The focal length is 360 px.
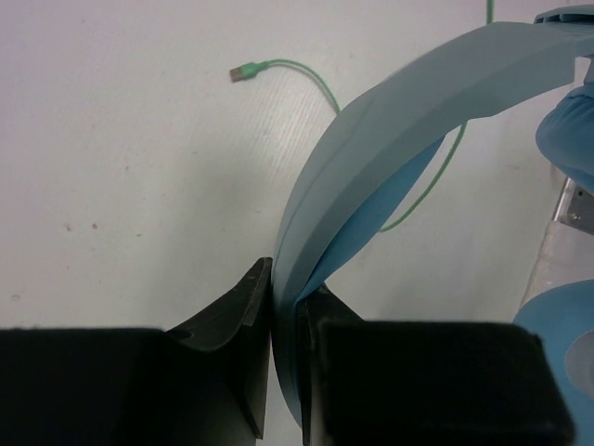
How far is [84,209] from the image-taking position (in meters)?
0.381

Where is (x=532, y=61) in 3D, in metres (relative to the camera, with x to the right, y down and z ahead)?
(0.050, -0.035, 0.076)

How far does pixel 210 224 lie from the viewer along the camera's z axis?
39.4 cm

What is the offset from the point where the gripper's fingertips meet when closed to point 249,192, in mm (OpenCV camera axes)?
(-49, -55, 250)

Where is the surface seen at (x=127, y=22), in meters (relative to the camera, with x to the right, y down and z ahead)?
(-0.185, -0.221, 0.387)

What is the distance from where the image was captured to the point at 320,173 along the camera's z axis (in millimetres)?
101

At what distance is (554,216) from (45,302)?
585 millimetres

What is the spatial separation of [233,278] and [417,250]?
21.1cm

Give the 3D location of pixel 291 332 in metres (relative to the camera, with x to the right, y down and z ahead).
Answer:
(-0.002, 0.031, 0.110)

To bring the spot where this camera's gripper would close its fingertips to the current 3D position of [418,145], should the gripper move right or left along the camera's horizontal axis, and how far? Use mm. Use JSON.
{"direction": "right", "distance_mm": 33}

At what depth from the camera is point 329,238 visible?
0.312 ft

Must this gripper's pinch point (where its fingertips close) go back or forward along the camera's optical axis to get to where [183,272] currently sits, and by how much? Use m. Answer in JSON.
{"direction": "forward", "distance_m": 0.242}

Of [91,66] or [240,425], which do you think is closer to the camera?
[240,425]

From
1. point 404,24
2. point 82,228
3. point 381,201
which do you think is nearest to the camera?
point 381,201

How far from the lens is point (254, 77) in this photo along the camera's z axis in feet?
1.313

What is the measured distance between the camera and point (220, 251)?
395mm

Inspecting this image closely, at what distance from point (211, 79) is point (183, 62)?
0.035m

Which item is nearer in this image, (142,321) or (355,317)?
(355,317)

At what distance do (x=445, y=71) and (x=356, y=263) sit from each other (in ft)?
1.101

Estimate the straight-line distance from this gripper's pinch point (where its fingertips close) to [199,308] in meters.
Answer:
0.273

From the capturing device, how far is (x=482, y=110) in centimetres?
8.0

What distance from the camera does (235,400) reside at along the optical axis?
6.7 centimetres

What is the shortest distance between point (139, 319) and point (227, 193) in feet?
0.538

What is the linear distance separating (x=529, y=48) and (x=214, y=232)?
350 mm

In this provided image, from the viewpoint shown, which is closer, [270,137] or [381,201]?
[381,201]

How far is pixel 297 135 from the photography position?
405 mm

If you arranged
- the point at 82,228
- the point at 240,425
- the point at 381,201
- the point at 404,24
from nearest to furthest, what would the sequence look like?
the point at 240,425 → the point at 381,201 → the point at 82,228 → the point at 404,24
